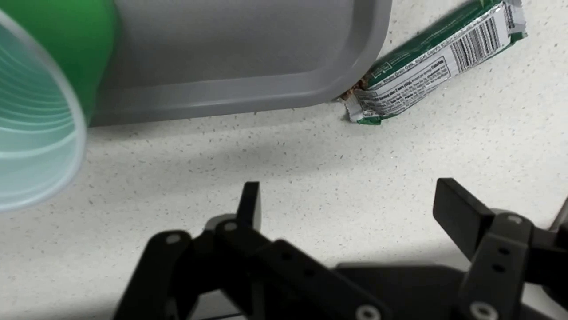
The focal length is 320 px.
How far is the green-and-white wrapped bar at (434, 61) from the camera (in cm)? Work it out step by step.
True size ≈ 3.9 cm
Endpoints: (418, 34), (446, 80)
Apparent size = sqrt((446 - 418)^2 + (80 - 34)^2) = 54 px
Distance from the camera = focal length * true size / apparent size = 320 * 3.9 / 54 = 23.1 cm
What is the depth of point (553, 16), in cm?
24.4
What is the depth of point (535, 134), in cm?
31.4
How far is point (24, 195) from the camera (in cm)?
13.0
